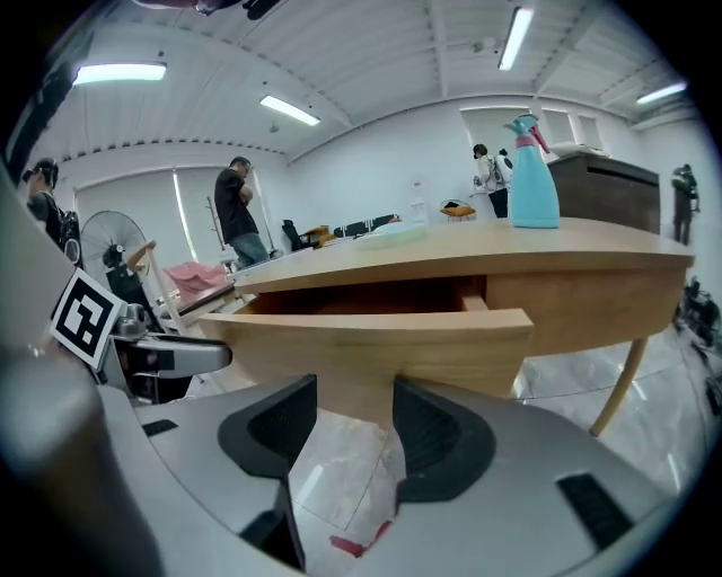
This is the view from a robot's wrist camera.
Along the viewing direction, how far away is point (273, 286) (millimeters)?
I'd estimate 200 mm.
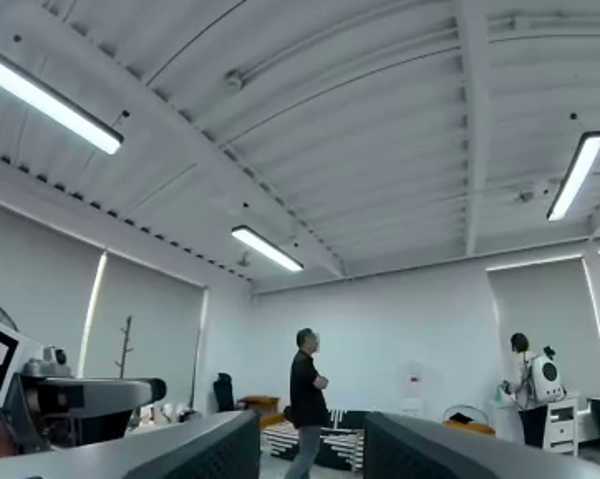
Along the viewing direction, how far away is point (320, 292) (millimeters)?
I'd estimate 4070 mm.
